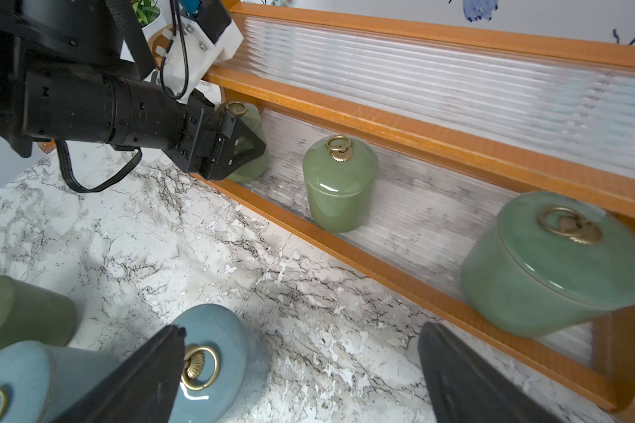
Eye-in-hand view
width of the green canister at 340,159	6.4 cm
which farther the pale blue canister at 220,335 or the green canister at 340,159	The green canister
